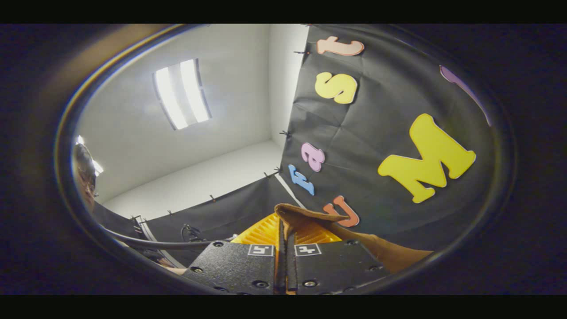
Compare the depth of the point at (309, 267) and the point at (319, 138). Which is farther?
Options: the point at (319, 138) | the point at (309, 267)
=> the point at (319, 138)
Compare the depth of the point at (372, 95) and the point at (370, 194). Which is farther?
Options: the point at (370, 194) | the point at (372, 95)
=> the point at (370, 194)
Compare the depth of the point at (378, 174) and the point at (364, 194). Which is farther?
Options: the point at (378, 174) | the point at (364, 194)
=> the point at (364, 194)
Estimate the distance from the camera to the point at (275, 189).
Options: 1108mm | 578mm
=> 1108mm
